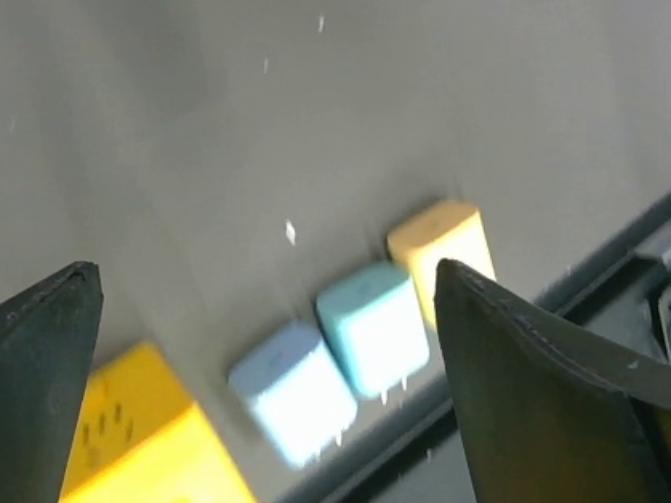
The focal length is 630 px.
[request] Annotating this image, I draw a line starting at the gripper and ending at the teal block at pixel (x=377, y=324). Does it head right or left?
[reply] right
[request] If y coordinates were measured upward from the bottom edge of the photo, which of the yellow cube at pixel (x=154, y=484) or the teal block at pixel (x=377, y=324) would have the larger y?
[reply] the teal block
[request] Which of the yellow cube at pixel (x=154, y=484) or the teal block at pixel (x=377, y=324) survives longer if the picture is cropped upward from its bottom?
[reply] the teal block
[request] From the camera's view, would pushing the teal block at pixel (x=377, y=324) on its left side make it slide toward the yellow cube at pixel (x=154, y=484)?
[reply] no
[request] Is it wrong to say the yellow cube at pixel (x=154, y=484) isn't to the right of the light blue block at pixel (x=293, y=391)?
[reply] no
